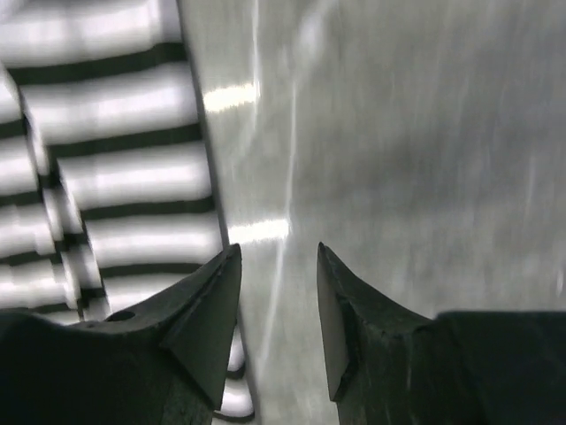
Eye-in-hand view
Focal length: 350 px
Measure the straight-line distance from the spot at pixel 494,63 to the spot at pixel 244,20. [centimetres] 11.8 centimeters
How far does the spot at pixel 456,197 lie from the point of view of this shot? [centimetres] 18.0 centimeters
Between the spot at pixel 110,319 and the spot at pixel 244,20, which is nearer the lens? the spot at pixel 110,319
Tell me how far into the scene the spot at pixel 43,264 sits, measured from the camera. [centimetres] 22.1 centimeters
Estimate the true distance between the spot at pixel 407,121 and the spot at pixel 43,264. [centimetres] 23.5 centimeters
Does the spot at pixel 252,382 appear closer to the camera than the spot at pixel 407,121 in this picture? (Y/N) N
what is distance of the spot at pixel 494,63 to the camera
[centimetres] 15.8 centimeters
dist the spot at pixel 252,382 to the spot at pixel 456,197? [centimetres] 17.6 centimeters
